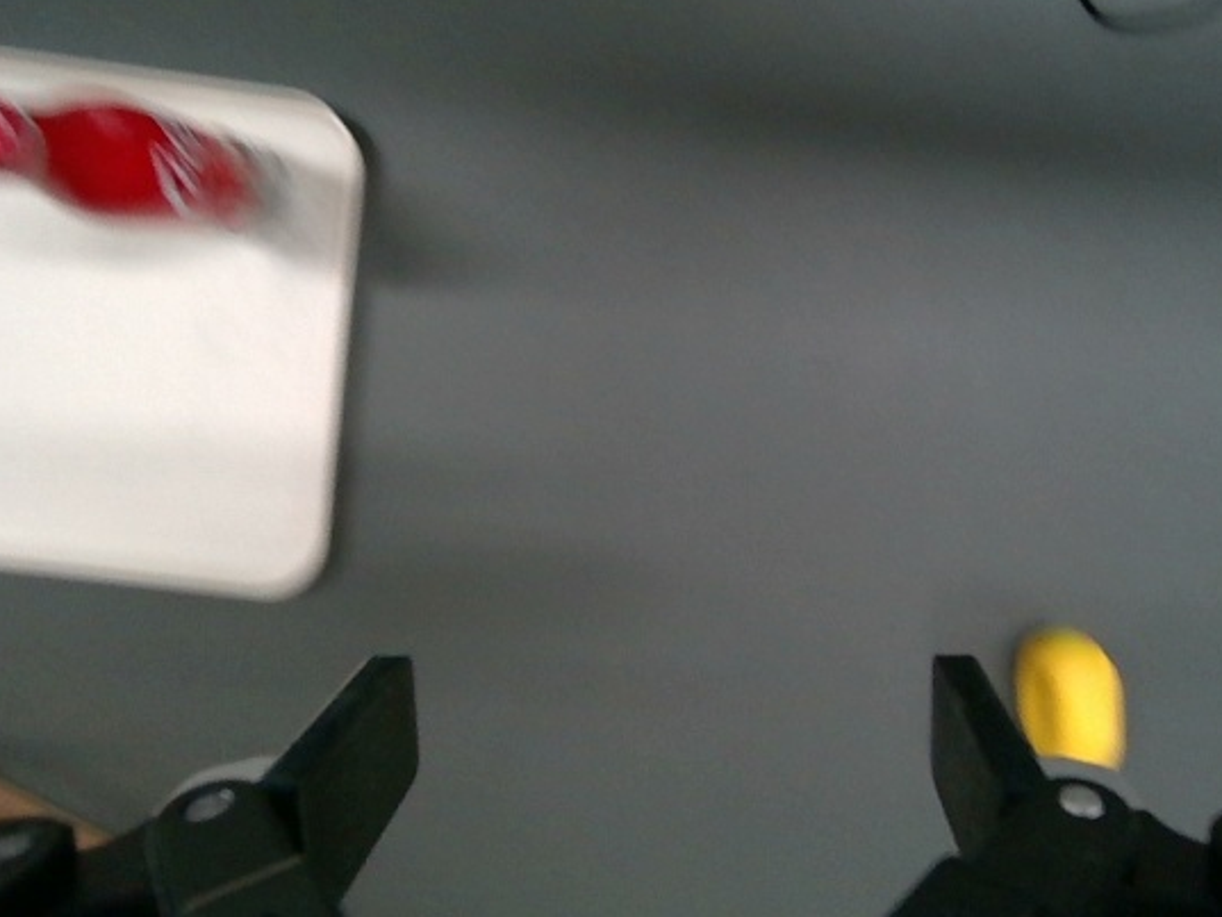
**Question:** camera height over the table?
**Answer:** around 19.1 inches

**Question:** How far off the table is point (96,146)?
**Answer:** around 5.0 inches

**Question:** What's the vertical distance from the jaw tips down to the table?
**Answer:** around 13.1 inches

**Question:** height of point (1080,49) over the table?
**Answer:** around 0.0 inches

